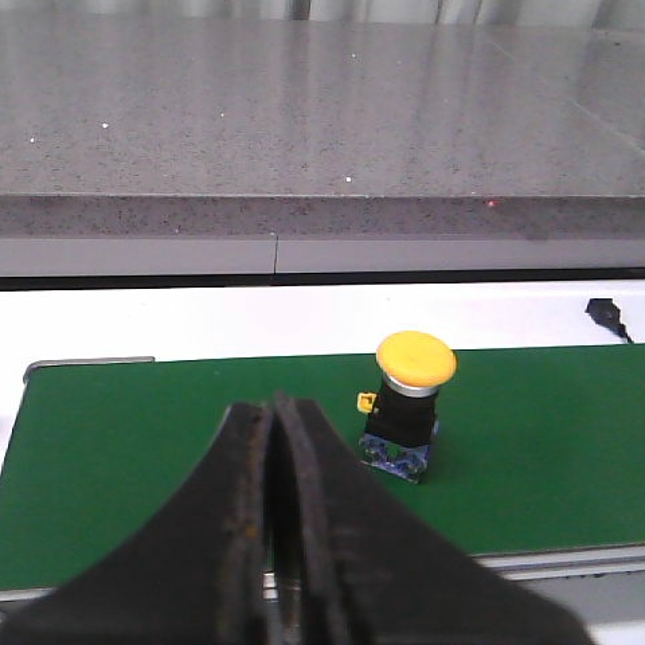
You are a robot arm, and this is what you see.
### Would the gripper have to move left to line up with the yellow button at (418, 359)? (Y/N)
N

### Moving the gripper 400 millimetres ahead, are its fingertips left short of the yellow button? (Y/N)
N

